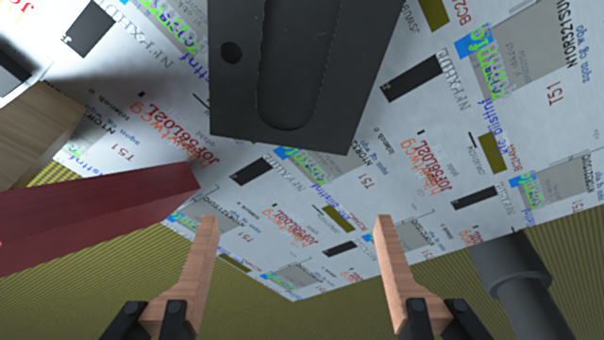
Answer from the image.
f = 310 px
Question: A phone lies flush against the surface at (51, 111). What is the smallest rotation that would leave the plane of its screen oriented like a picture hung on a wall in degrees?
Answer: 0 deg

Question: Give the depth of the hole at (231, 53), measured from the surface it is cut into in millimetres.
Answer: 7 mm

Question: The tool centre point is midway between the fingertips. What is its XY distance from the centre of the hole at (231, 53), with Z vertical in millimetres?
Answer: 60 mm

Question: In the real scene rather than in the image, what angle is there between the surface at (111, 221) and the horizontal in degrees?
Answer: 49 deg

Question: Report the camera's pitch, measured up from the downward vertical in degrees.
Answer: 43 deg

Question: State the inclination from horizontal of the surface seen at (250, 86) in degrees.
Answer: 0 deg

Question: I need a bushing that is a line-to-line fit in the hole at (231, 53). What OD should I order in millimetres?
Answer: 17 mm

